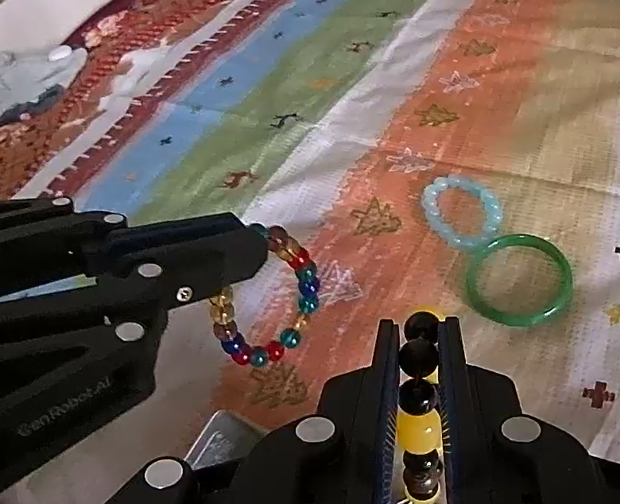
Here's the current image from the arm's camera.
how far away is pixel [191, 200] from the camera in this shot
[cm] Number only.
44.3
Need depth of pixel [556, 153] from the camera. [cm] Number only.
36.7
how far away is pixel [149, 75] from the camera in this shot
[cm] Number only.
64.3
Tell me: pixel [559, 399] or pixel [471, 87], which is nearer the camera?
pixel [559, 399]
what is distance of pixel [200, 150] to the camera
[cm] Number only.
48.8
In three-dimensional space, how far apart are pixel [559, 399] and pixel [121, 203], in cm? Number only.
42.6
the depth at pixel [121, 203], in cm? Number only.
47.3
